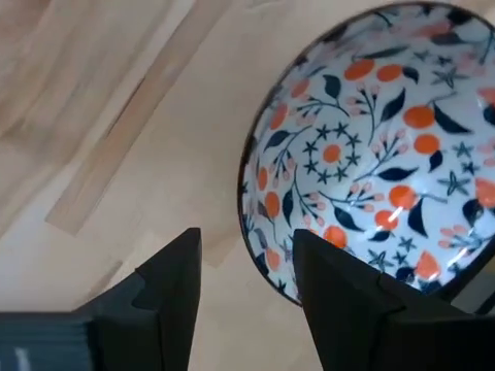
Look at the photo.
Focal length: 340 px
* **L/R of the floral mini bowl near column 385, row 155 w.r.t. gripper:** right
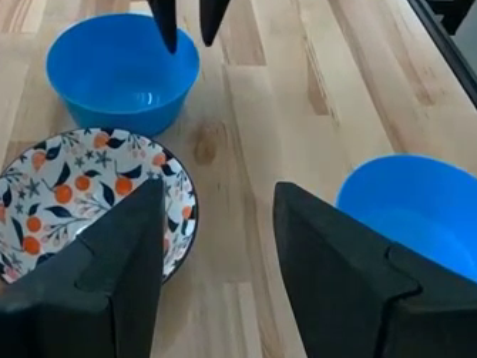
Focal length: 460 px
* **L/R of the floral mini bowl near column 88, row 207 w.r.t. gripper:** left
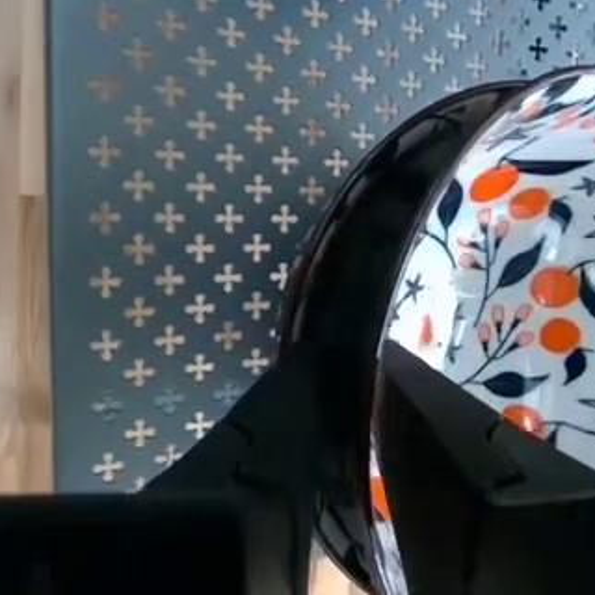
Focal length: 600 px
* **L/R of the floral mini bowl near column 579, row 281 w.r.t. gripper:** right
